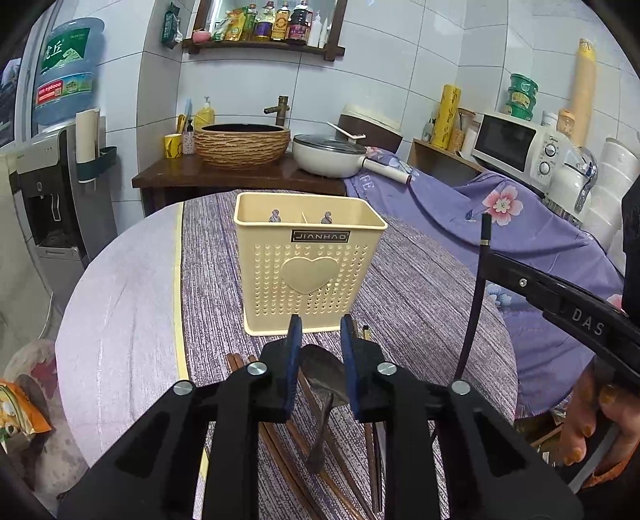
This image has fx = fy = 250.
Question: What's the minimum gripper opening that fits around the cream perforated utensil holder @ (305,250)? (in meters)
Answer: Edge to edge, the cream perforated utensil holder @ (305,250) spans 0.129 meters.

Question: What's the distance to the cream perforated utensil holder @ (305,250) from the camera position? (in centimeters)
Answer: The range from the camera to the cream perforated utensil holder @ (305,250) is 22.3 centimeters.

